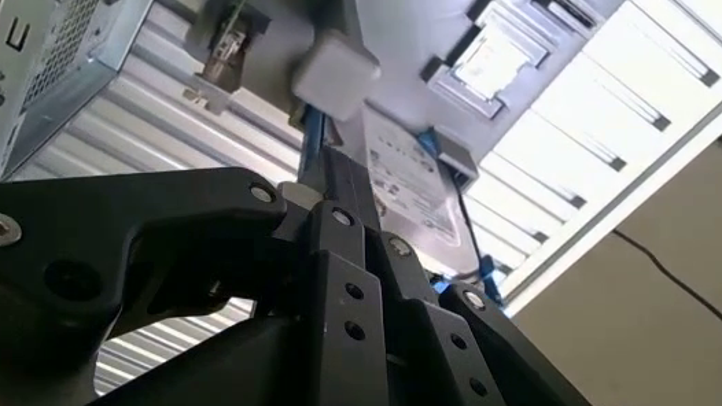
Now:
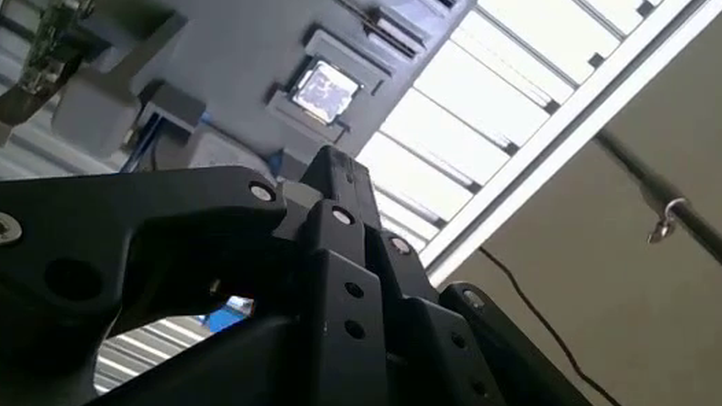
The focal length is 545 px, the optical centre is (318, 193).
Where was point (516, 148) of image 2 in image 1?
[667, 123]
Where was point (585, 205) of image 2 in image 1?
hidden
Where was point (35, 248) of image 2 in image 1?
on the gripper
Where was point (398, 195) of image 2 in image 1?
[536, 173]
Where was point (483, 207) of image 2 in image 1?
[621, 189]
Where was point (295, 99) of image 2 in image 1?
[457, 73]
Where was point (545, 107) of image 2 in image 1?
[704, 80]
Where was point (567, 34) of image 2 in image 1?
out of view
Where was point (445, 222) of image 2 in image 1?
[584, 202]
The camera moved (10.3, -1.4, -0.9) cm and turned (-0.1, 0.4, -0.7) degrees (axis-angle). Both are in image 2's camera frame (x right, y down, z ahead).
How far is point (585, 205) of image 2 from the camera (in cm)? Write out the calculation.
Same point in image 1: hidden, so can't triangulate
Depth by eye ~ 131.7 cm
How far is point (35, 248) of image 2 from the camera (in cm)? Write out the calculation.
Same point in image 1: it moves with the camera, so can't triangulate
Depth by eye ~ 7.0 cm
